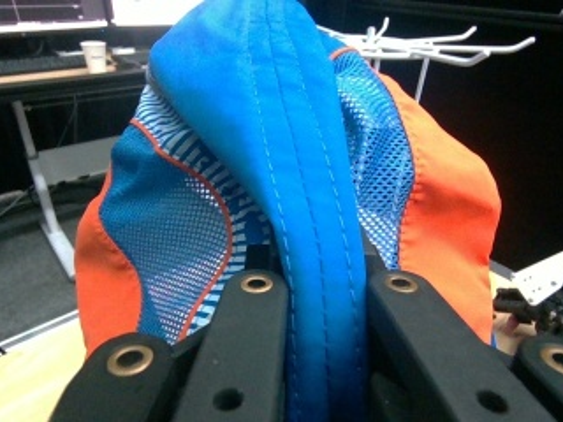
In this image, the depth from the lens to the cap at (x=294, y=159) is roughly 9 cm.
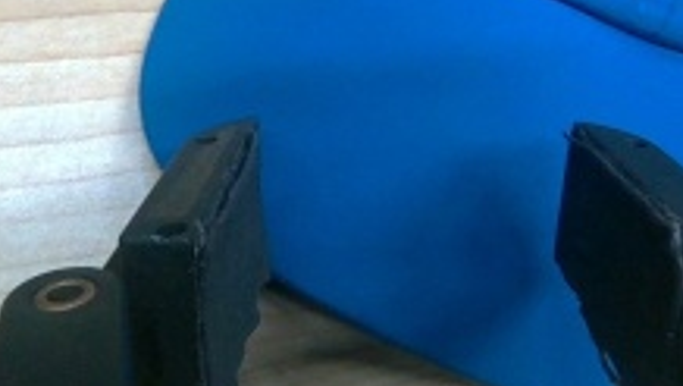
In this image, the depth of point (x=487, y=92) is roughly 12 cm.
